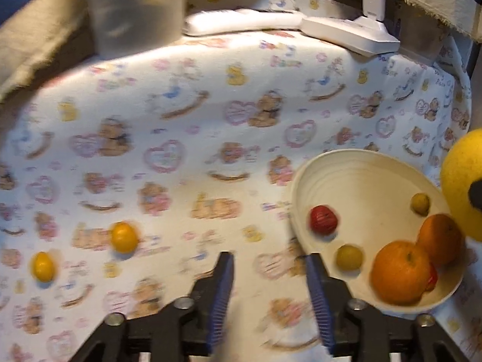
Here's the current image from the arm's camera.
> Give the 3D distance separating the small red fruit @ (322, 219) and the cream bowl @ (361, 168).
~0.108m
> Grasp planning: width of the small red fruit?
~0.025m
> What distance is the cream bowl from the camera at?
~0.263m
